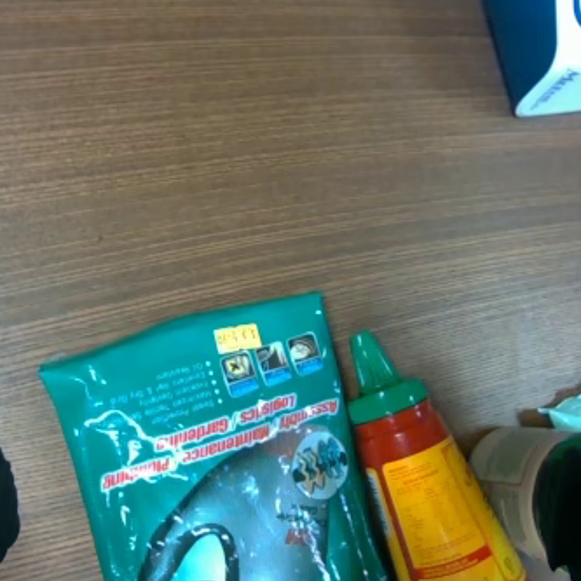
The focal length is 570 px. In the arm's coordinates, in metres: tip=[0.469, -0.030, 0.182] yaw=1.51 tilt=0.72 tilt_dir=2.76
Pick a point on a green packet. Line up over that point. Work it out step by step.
Green packet: pixel (201, 407)
Where the gripper would land: (181, 426)
Offset right in the image ≈ 0.008 m
Offset up in the image ≈ 0.009 m
Image right, in the arm's axes = (cos(yaw), sin(yaw)) = (cos(1.51), sin(1.51)) = (0.061, 0.998)
Image up, in the arm's axes = (-sin(yaw), cos(yaw)) = (-0.998, 0.061)
Move = offset right * image right + offset up * image up = 0.008 * (0.061, 0.998) + 0.009 * (-0.998, 0.061) = (-0.008, 0.009) m
Goal = tip + move = (0.469, -0.030) + (-0.008, 0.009) = (0.461, -0.021) m
Length of the move = sqrt((-0.008)^2 + 0.009^2) = 0.012 m
Lined up before the move (within 0.02 m)? 0.012 < 0.02, so yes
